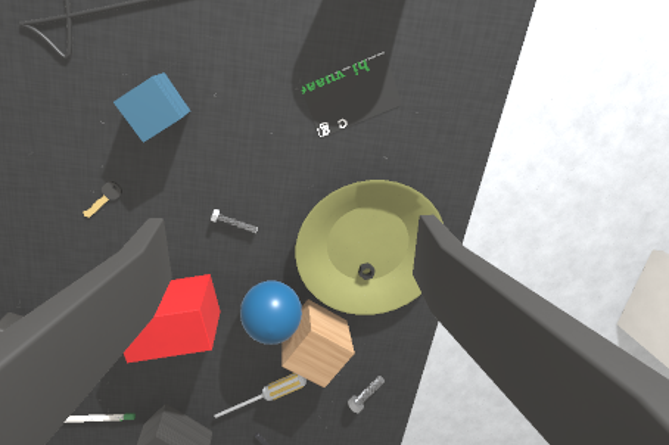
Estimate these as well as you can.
[request] The gripper needs to line up with the key at <108, 195>; what side-to-side move does that take?
[reply] 7.4in left
[request] Estimate the sideways and vertical offset of the ball at <270, 313> from the gripper's line of sight.
[reply] 0.8in left; 8.0in down
[request] Test item: indicate whether the plate at <360, 239> is located left or right of the gripper.
[reply] right
[request] In which lateral direction, left or right, does the block at <152, 106> sit relative to the gripper?
[reply] left
